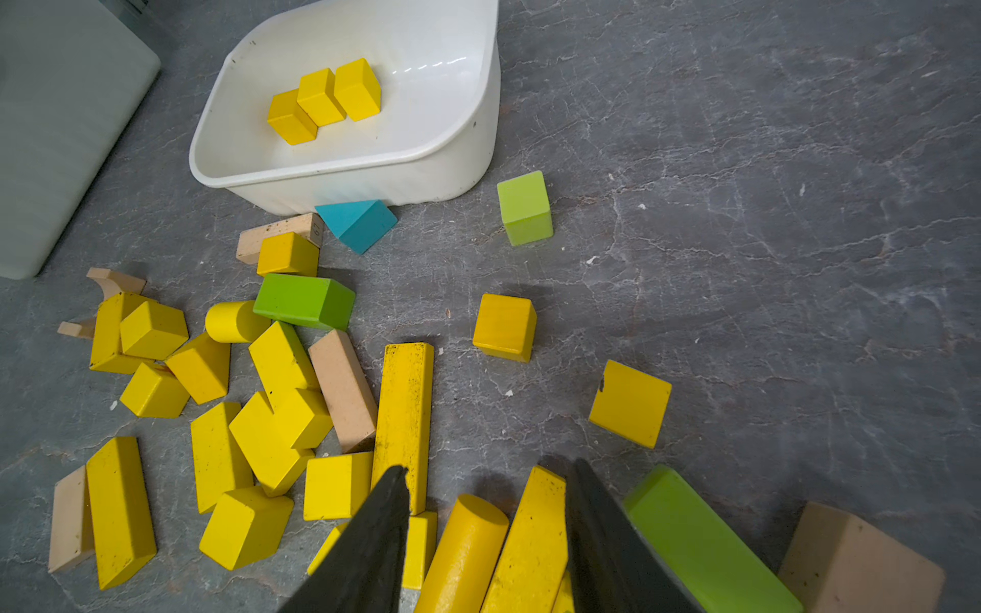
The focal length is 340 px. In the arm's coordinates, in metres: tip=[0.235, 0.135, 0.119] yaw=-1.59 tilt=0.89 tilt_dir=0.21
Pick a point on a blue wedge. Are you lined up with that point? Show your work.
Blue wedge: at (358, 222)
Spot straight below the gripper: (534, 473)
Gap right in the image ≈ -0.119 m
Gap up in the image ≈ 0.154 m
Image right, in the arm's axes = (cos(yaw), sin(yaw)) = (cos(-1.59), sin(-1.59)) = (-0.019, -1.000)
Image up, in the arm's axes = (-sin(yaw), cos(yaw)) = (1.000, -0.019)
Move = gap right · image right + gap up · image up = -0.119 · (-0.019, -1.000) + 0.154 · (1.000, -0.019) = (0.156, 0.116) m
New position = tip + move = (0.235, 0.135) + (0.156, 0.116) = (0.391, 0.251) m
Distance to move = √(0.156² + 0.116²) = 0.194 m
Lined up (within 0.02 m)? 0.194 ≥ 0.02, so no
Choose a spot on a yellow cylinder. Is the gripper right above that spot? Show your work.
Yellow cylinder: at (466, 547)
Spot straight below the gripper: (534, 473)
Gap right in the image ≈ -0.033 m
Gap up in the image ≈ -0.031 m
Image right, in the arm's axes = (cos(yaw), sin(yaw)) = (cos(-1.59), sin(-1.59)) = (-0.019, -1.000)
Image up, in the arm's axes = (-sin(yaw), cos(yaw)) = (1.000, -0.019)
Move = gap right · image right + gap up · image up = -0.033 · (-0.019, -1.000) + (-0.031) · (1.000, -0.019) = (-0.030, 0.034) m
New position = tip + move = (0.235, 0.135) + (-0.030, 0.034) = (0.205, 0.169) m
Distance to move = √((-0.030)² + 0.034²) = 0.045 m
Lined up (within 0.02 m)? 0.045 ≥ 0.02, so no
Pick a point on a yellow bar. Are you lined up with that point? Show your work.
Yellow bar: at (535, 535)
Spot straight below the gripper: (534, 473)
Gap right in the image ≈ -0.001 m
Gap up in the image ≈ -0.026 m
Image right, in the arm's axes = (cos(yaw), sin(yaw)) = (cos(-1.59), sin(-1.59)) = (-0.019, -1.000)
Image up, in the arm's axes = (-sin(yaw), cos(yaw)) = (1.000, -0.019)
Move = gap right · image right + gap up · image up = -0.001 · (-0.019, -1.000) + (-0.026) · (1.000, -0.019) = (-0.026, 0.001) m
New position = tip + move = (0.235, 0.135) + (-0.026, 0.001) = (0.209, 0.136) m
Distance to move = √((-0.026)² + 0.001²) = 0.026 m
Lined up (within 0.02 m)? 0.026 ≥ 0.02, so no
